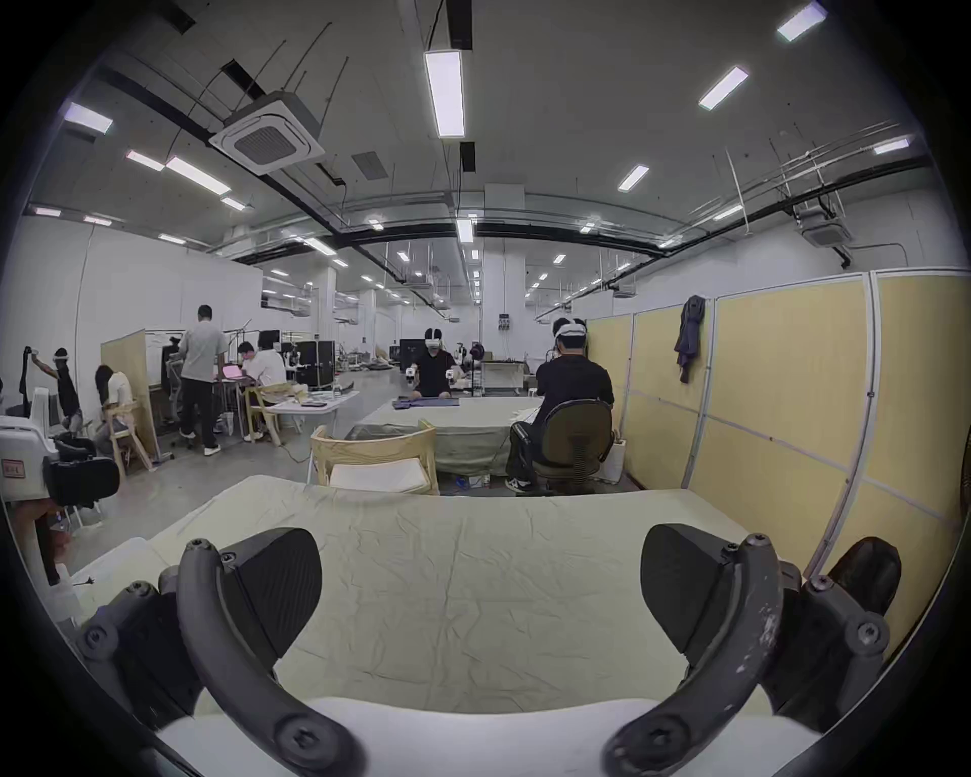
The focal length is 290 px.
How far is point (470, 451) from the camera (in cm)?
201.4
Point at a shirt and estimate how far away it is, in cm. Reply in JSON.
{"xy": [564, 379], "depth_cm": 149.3}
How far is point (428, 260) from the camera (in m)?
7.676
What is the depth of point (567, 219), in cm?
653.0
